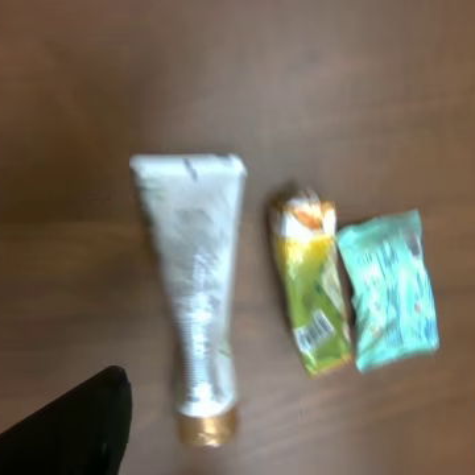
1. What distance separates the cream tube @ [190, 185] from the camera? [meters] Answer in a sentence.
From the viewpoint of this photo, the cream tube @ [190, 185] is 0.305 m away.
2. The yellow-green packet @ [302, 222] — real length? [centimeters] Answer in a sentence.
The maximum extent of the yellow-green packet @ [302, 222] is roughly 14.1 cm.
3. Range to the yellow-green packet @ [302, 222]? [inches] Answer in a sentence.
Looking through the camera, the yellow-green packet @ [302, 222] is about 11.5 in away.
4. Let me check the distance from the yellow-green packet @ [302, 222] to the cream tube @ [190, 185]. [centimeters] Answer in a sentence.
The yellow-green packet @ [302, 222] and the cream tube @ [190, 185] are 8.5 cm apart.
